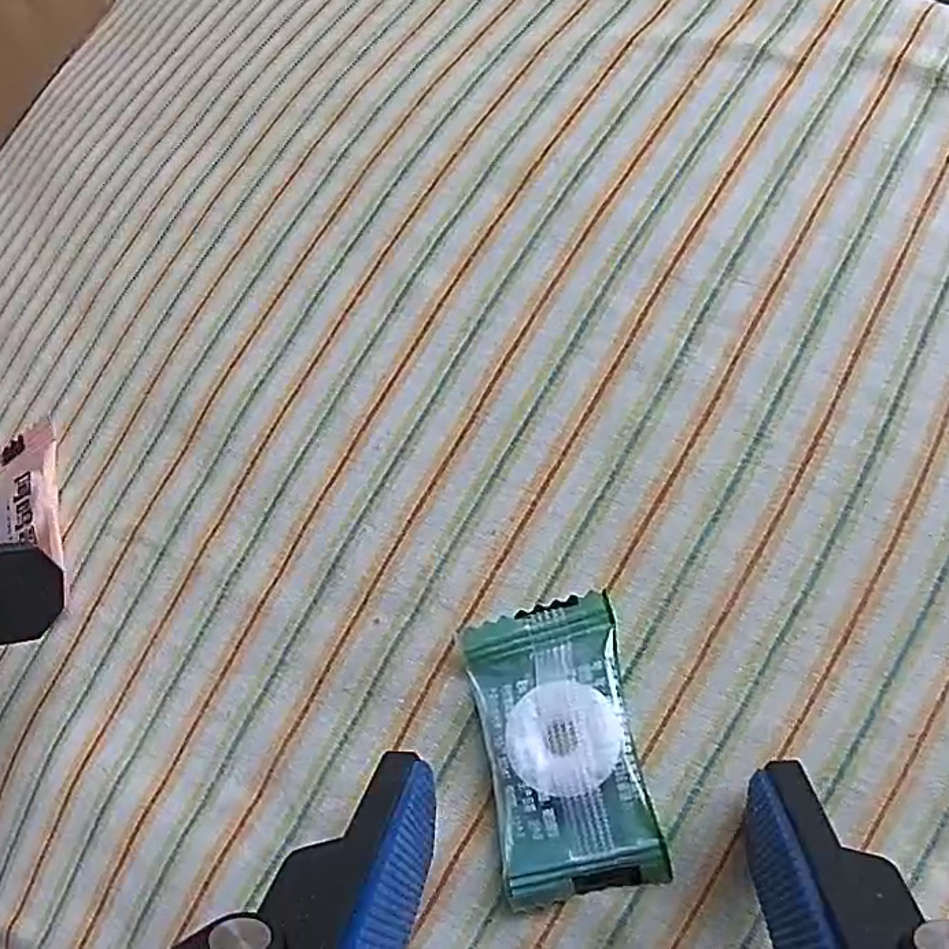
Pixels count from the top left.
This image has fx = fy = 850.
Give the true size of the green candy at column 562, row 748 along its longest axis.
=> 47 millimetres
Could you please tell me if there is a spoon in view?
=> No, there isn't.
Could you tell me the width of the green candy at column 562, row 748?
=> 24 millimetres
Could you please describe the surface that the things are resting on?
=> They are resting on a pale cloth with orange and green stripes.
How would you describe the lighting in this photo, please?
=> Fairly bright and even.
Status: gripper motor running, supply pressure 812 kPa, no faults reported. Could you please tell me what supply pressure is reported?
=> The reported supply pressure is 812 kPa.
